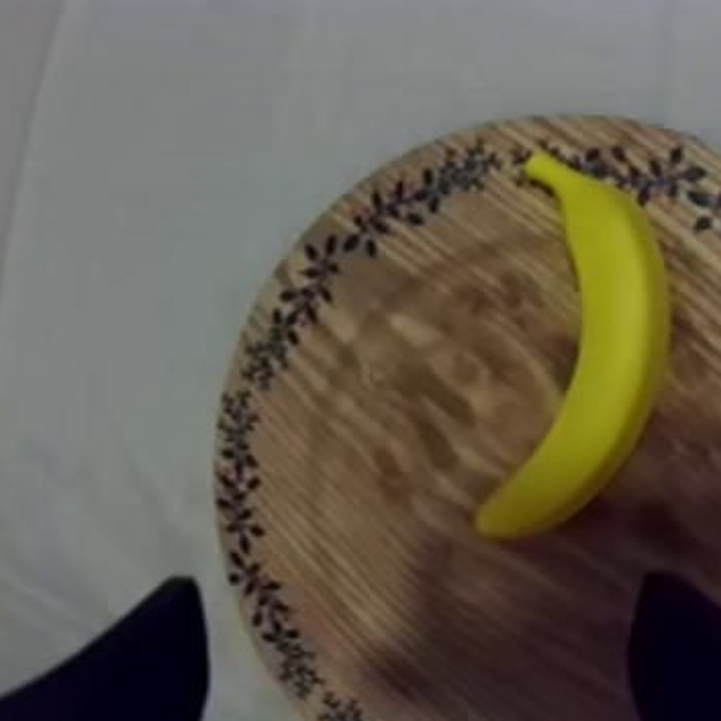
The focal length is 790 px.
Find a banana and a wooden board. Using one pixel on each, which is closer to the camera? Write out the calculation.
Banana: at (595, 356), depth: about 29.3 cm
Wooden board: at (391, 407), depth: about 36.6 cm
Comparison: 29.3 < 36.6
Closer to the camera: banana
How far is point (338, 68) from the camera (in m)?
0.384
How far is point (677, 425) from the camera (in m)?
0.310
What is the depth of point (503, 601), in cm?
34.7
